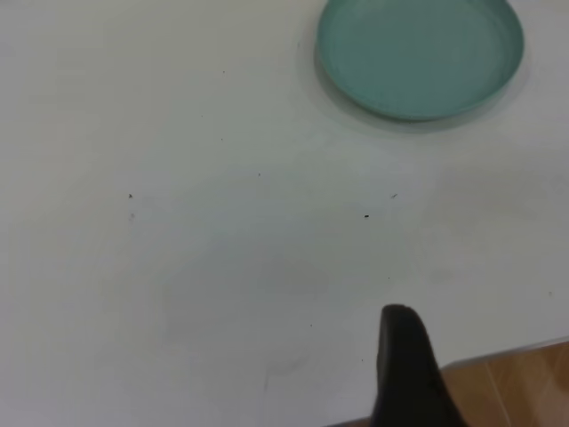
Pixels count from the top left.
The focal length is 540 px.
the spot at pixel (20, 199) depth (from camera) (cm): 49.5
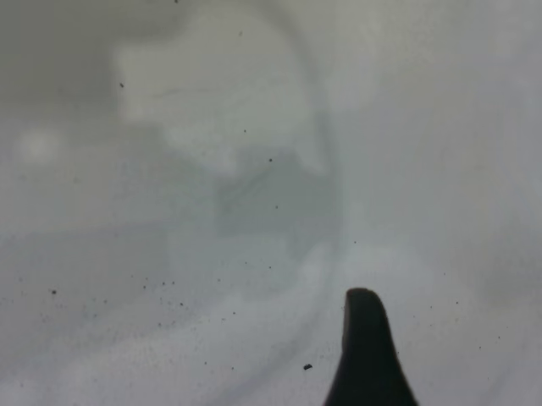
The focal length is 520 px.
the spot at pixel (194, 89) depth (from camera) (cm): 16.6
